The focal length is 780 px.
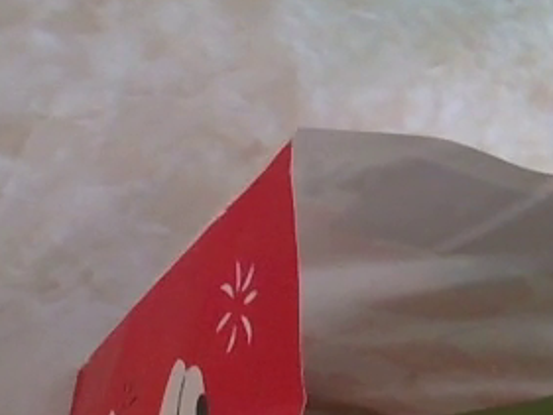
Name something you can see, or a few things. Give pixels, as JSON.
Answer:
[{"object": "red-and-white paper bag", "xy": [185, 406]}]

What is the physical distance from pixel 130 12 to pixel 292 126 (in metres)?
0.122

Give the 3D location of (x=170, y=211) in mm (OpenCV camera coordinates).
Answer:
(-61, 2, 436)

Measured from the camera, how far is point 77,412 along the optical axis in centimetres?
33.7

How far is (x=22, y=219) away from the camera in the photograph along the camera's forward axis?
39.9 centimetres

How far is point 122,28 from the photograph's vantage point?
46.9 centimetres

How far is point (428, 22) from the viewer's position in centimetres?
57.3

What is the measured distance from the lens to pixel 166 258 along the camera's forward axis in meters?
0.424

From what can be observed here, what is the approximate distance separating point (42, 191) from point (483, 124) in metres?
0.310

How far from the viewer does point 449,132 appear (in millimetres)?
543

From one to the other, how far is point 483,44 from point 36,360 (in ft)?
1.295

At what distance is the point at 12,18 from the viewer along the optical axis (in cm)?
44.0

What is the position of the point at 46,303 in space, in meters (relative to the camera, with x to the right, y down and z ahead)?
(-0.119, 0.050, 0.388)

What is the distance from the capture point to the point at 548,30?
2.038 feet

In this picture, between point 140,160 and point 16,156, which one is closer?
point 16,156

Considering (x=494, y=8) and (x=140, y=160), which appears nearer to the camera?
(x=140, y=160)

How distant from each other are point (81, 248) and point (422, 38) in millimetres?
296

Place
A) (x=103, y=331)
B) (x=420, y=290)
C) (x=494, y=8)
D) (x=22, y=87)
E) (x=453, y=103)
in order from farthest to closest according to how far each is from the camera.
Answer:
(x=494, y=8), (x=453, y=103), (x=22, y=87), (x=103, y=331), (x=420, y=290)
